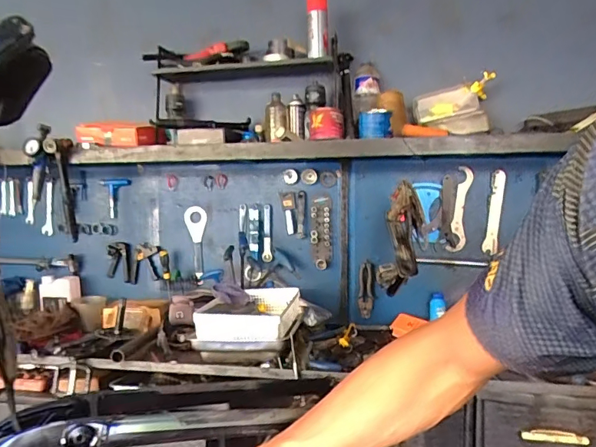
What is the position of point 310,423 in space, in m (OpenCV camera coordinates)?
(0.013, 0.199, 0.457)

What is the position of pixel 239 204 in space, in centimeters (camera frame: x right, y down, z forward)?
(-20.5, -6.6, 160.6)

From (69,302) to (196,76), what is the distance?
89.6 centimetres

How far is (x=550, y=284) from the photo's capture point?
31.7cm

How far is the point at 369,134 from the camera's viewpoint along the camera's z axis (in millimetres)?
1301

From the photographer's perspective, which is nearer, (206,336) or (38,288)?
(206,336)

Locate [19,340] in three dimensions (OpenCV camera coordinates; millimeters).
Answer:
(-839, 353, 1388)

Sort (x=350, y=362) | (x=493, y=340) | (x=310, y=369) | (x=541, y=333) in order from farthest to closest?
(x=350, y=362), (x=310, y=369), (x=493, y=340), (x=541, y=333)

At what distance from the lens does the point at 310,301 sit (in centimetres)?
152.0

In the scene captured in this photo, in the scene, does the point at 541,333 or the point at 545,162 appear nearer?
the point at 541,333

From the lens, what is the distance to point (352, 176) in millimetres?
1516

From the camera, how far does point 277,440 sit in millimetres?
472

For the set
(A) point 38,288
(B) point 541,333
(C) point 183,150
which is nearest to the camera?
(B) point 541,333

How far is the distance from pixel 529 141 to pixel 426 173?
0.31m

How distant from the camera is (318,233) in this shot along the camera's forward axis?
1.54m

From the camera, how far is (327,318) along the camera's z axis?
1515 mm

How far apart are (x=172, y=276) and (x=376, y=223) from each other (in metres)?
0.73

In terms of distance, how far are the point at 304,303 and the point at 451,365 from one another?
3.620 ft

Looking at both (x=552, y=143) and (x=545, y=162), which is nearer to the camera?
(x=552, y=143)

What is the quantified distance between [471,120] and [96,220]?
133.9 centimetres

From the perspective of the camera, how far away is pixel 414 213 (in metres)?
1.25

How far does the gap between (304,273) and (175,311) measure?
1.412ft

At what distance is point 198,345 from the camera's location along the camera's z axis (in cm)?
119.9
